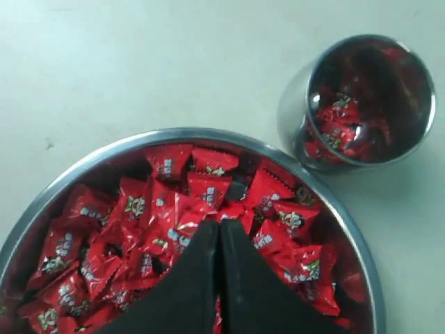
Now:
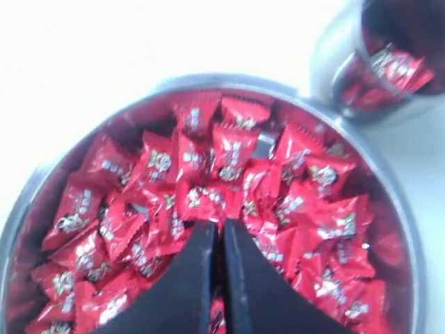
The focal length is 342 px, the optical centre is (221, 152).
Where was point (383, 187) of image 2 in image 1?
[345, 233]
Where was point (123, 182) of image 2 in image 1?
[102, 224]
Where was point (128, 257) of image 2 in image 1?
[107, 296]
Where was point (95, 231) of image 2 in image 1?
[76, 272]
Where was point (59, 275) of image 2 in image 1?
[44, 313]
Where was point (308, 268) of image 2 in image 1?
hidden
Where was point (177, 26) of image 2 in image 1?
[156, 73]
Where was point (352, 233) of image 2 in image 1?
[316, 278]
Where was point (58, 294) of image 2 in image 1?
[43, 330]
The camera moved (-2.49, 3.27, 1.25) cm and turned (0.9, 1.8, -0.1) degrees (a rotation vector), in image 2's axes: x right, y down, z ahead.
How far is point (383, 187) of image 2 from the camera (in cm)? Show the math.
In image 1: (345, 233)
Lens distortion: small
Without the rotation = (345, 233) rotated by (-0.9, -1.8, 0.1) degrees = (333, 238)
Shift in y = 238 − 187 = 51 px
Pixels from centre = 238 − 152 = 86 px
Depth = (focal length × move down − pixels from centre × move ahead) / shift = (342 × 3.27 − 86 × 1.25) / 51 = (1118.34 − 107.5) / 51 = 1010.84 / 51 = 19.8 cm
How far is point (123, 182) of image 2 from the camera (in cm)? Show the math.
In image 1: (102, 224)
Lens distortion: small
Without the rotation = (102, 224) rotated by (-0.9, -1.8, 0.1) degrees = (89, 230)
Shift in y = 230 − 182 = 48 px
Pixels from centre = 230 − 152 = 78 px
Depth = (focal length × move down − pixels from centre × move ahead) / shift = (342 × 3.27 − 78 × 1.25) / 48 = (1118.34 − 97.5) / 48 = 1020.84 / 48 = 21.3 cm
